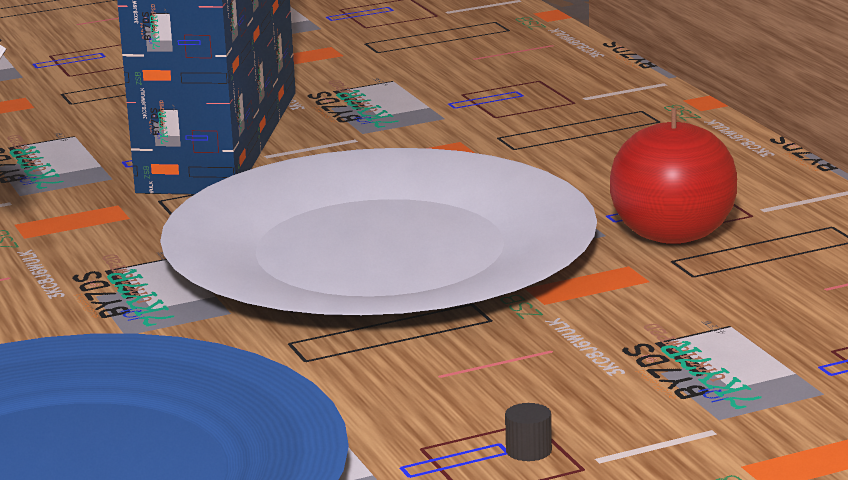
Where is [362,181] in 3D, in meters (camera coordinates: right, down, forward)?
(-0.033, -0.032, 1.222)

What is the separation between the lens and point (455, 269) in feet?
3.673

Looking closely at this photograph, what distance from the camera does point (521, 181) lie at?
3.944 feet

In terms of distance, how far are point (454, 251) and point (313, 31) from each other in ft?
1.329

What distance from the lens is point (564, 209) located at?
3.813ft

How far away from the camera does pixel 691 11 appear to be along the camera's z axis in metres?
1.710

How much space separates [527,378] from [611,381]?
0.124 ft

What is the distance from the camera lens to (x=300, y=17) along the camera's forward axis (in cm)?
153.9

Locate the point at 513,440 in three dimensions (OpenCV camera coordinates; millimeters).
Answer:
(37, 84, 940)

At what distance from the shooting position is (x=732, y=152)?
1.268 metres

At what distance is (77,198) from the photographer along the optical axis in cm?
123.9

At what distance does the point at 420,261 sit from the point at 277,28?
257 millimetres

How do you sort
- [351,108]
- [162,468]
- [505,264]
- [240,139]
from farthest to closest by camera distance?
1. [351,108]
2. [240,139]
3. [505,264]
4. [162,468]

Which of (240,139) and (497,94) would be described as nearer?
(240,139)

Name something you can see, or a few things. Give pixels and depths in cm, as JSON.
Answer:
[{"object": "plate", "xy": [378, 231], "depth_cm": 116.9}]

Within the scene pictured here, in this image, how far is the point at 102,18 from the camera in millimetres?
1553

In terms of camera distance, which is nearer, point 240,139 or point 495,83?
point 240,139

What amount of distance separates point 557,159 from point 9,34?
1.480 ft
